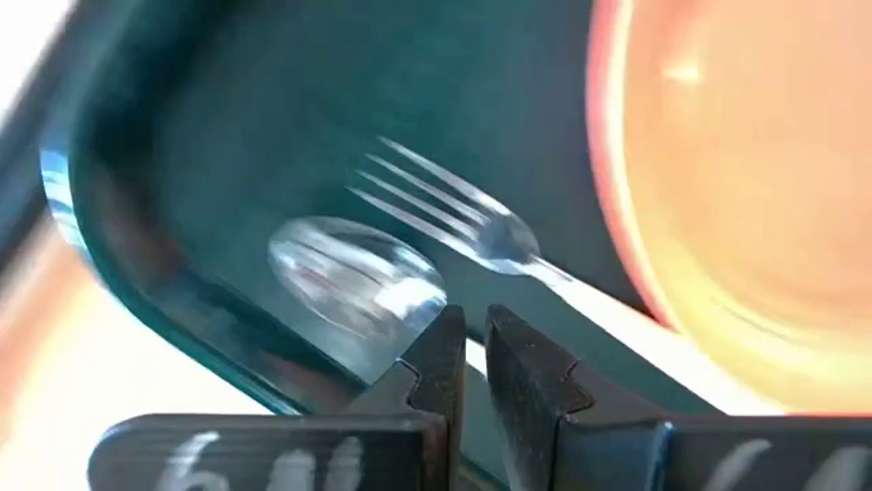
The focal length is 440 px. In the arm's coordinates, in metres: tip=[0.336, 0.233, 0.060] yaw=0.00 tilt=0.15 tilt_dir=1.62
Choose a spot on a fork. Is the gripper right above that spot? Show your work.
Fork: at (483, 231)
Going straight down, the gripper lands at: (466, 264)
Gap right in the picture: about 0.006 m
Gap up in the picture: about 0.014 m
Picture right, in the arm's axes = (cos(yaw), sin(yaw)) = (cos(0.00), sin(0.00)) = (1.000, 0.000)
Picture up, in the arm's axes = (-sin(yaw), cos(yaw)) = (0.000, 1.000)
Move = gap right * picture right + gap up * picture up = 0.006 * (1.000, 0.000) + 0.014 * (0.000, 1.000) = (0.006, 0.014) m
Target = tip + move = (0.336, 0.233) + (0.006, 0.014) = (0.342, 0.247) m
Distance to move = sqrt(0.006^2 + 0.014^2) = 0.015 m
Lined up (within 0.02 m)? 0.015 < 0.02, so yes
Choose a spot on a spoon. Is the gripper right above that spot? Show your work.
Spoon: at (352, 272)
Going straight down, the gripper lands at: (466, 264)
Gap right in the picture: about -0.043 m
Gap up in the picture: about 0.000 m
Picture right, in the arm's axes = (cos(yaw), sin(yaw)) = (cos(0.00), sin(0.00)) = (1.000, 0.000)
Picture up, in the arm's axes = (-sin(yaw), cos(yaw)) = (0.000, 1.000)
Move = gap right * picture right + gap up * picture up = -0.043 * (1.000, 0.000) + 0.000 * (0.000, 1.000) = (-0.043, 0.000) m
Target = tip + move = (0.336, 0.233) + (-0.043, 0.000) = (0.293, 0.233) m
Distance to move = sqrt((-0.043)^2 + 0.000^2) = 0.043 m
Lined up (within 0.02 m)? 0.043 >= 0.02, so no
